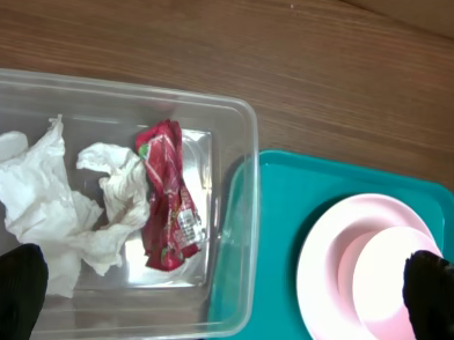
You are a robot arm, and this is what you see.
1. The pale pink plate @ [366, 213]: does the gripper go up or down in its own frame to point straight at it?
Go down.
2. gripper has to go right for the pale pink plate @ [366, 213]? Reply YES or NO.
YES
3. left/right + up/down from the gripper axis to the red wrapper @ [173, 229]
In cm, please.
You'd move 5.0 cm to the left and 15.9 cm down.
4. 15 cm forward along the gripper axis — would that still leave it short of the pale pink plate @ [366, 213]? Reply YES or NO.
YES
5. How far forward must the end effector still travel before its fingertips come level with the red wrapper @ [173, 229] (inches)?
It's 7.8 in.
